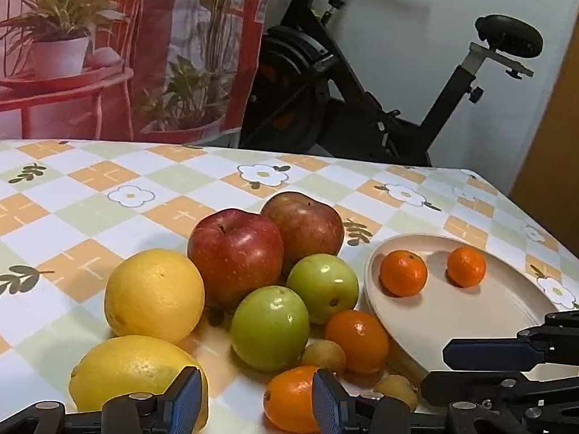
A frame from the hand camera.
distance from camera to the exercise bike at column 289, row 115: 139.7 cm
deeper object, the plate at column 507, row 304 vs the lemon at column 154, row 294: the plate
the green apple at column 270, row 325 aperture needed: 4.4 cm
distance camera to the green apple at column 270, row 325: 23.0 cm
